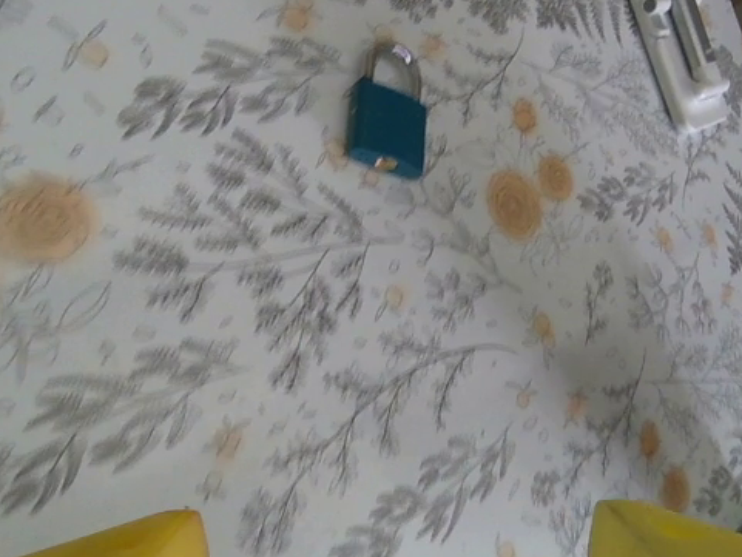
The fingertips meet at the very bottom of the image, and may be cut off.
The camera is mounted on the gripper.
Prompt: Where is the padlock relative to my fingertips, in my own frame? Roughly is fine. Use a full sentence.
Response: Relative to the gripper's fingertips, the padlock is positioned 0 centimeters to the left, 3 centimeters up and 21 centimeters forward.

